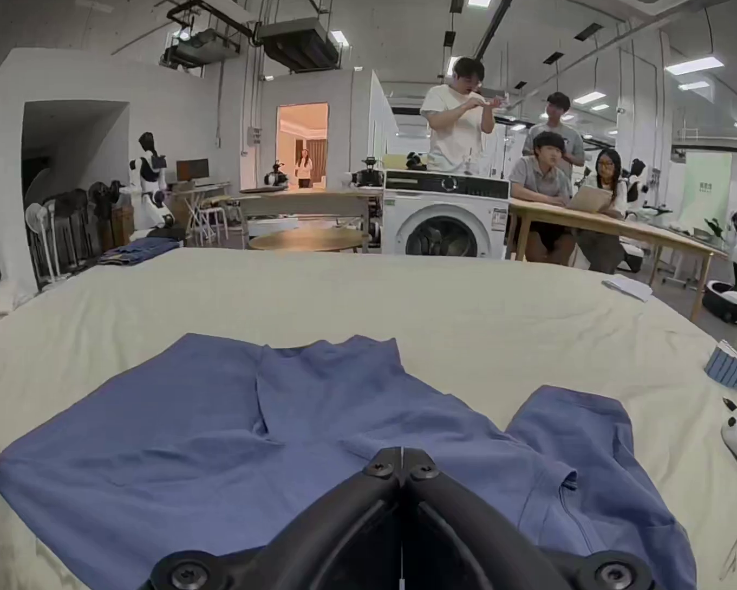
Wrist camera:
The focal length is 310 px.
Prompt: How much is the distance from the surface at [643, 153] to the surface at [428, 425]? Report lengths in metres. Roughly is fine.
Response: ~7.05 metres

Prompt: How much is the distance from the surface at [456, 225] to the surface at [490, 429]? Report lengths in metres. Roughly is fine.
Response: ~1.25 metres

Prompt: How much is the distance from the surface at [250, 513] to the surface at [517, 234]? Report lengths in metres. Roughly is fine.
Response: ~1.57 metres

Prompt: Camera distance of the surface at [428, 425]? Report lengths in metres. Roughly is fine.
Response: ~0.28 metres

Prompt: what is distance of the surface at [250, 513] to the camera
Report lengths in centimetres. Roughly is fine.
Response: ~19 centimetres

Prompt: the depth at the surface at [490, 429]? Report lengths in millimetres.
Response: ~264 millimetres

